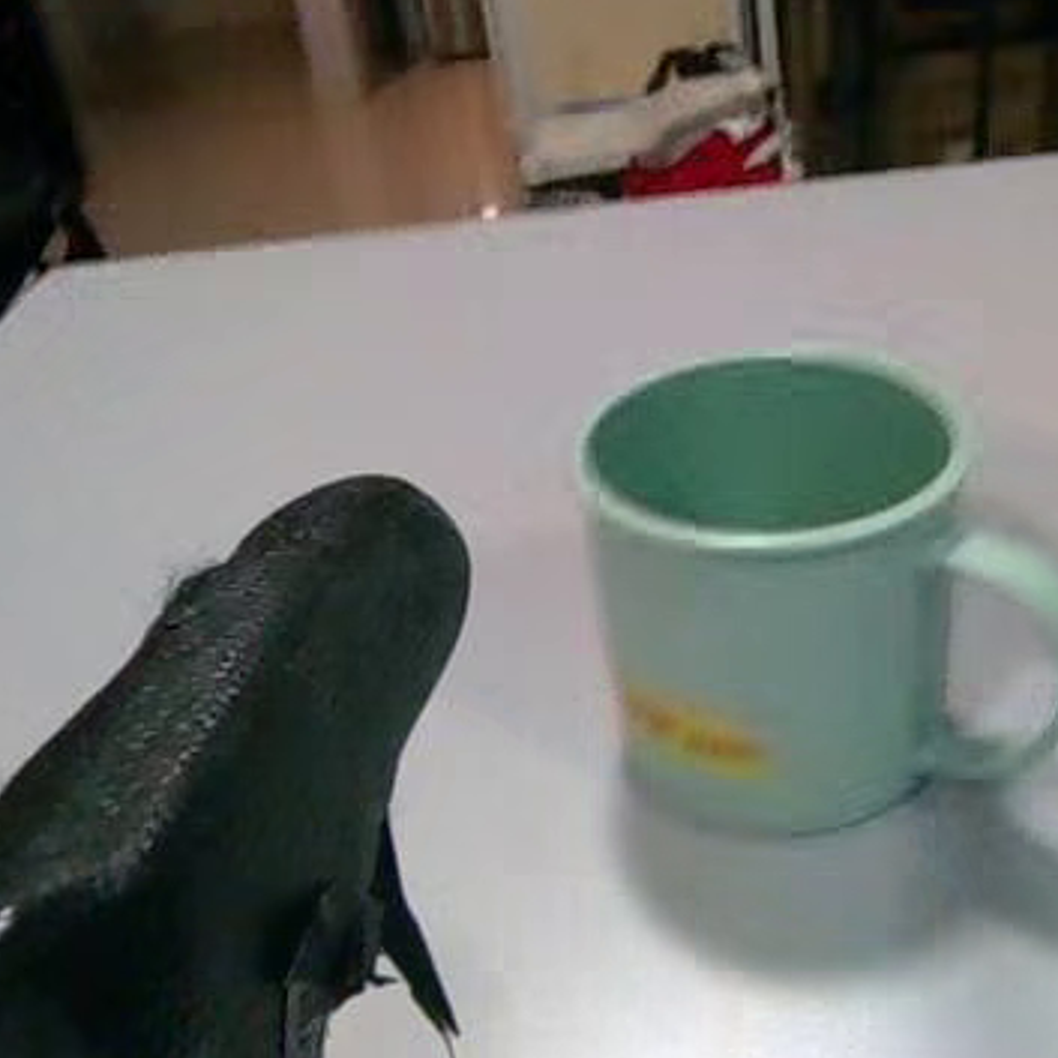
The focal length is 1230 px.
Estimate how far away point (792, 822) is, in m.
0.26
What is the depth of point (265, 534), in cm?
8.4
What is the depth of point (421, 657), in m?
0.09
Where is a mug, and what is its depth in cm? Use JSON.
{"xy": [786, 579], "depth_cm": 22.8}
